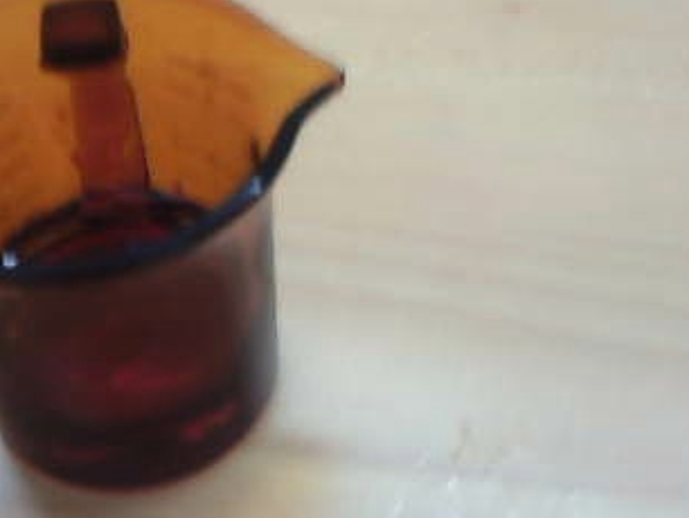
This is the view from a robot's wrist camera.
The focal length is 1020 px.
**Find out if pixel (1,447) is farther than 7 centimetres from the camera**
Yes.

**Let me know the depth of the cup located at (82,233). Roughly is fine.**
18 centimetres.

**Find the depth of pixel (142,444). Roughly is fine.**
15 centimetres.

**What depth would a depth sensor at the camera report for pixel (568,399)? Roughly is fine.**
18 centimetres.

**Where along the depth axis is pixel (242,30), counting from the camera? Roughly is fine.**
14 centimetres.

